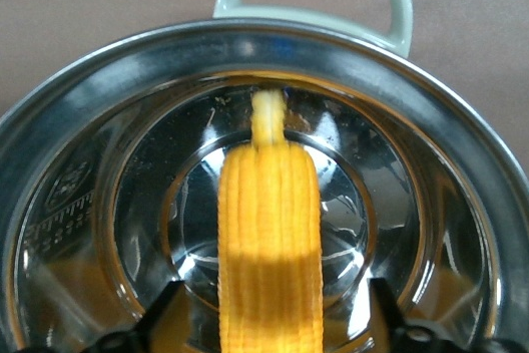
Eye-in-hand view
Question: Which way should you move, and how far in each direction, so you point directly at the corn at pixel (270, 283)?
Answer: 0.4 cm left and 0.4 cm up

